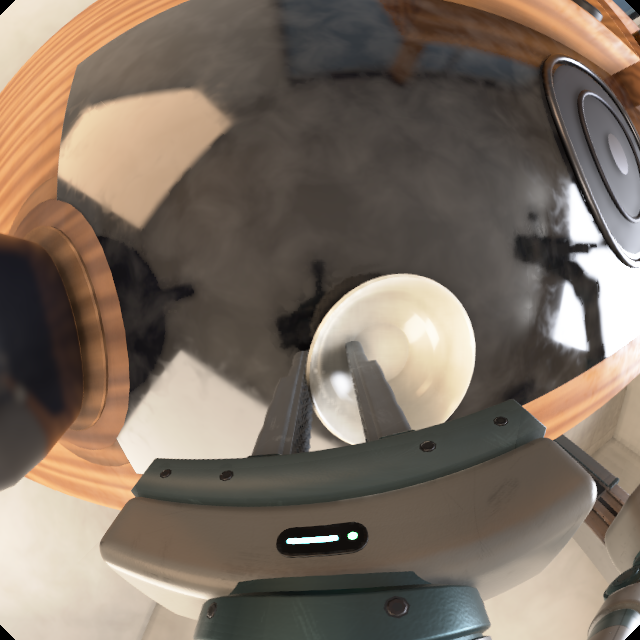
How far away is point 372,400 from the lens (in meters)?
0.113

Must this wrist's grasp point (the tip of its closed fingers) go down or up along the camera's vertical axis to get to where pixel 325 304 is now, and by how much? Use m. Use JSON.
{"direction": "up", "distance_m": 0.044}

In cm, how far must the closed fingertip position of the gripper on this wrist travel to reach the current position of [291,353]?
3.4

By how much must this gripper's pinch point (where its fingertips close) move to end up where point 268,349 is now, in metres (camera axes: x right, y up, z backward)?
(-0.050, 0.007, -0.012)

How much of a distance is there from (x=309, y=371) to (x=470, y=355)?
11.8 cm

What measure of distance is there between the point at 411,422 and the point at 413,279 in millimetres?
111

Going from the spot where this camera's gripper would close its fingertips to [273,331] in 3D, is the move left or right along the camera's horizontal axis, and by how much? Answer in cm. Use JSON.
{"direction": "left", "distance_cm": 4.6}

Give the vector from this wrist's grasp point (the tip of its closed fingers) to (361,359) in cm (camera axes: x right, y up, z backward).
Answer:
(1.8, 0.7, 4.4)

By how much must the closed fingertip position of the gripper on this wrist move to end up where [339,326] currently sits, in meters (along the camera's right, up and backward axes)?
(0.006, 0.027, 0.013)

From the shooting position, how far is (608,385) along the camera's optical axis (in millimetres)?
267

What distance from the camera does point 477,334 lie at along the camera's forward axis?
0.217 metres

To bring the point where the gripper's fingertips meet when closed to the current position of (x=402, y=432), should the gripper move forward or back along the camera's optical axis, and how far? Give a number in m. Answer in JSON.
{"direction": "back", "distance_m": 0.121}

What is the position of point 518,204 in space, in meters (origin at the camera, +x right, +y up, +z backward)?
(0.195, 0.113, -0.193)

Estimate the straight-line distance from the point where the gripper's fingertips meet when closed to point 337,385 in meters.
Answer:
0.020

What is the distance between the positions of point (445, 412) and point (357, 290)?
4.59 inches

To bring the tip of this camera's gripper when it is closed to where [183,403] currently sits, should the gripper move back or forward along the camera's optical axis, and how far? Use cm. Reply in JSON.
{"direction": "forward", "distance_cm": 2.2}

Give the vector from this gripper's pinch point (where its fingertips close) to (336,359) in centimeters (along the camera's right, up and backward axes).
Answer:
(0.5, 0.2, 0.7)

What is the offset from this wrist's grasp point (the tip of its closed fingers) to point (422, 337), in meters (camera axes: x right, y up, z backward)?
(0.075, 0.017, 0.001)

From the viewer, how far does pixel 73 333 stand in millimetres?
191

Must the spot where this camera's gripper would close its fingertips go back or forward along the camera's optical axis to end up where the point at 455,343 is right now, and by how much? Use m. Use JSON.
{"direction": "back", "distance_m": 0.021}
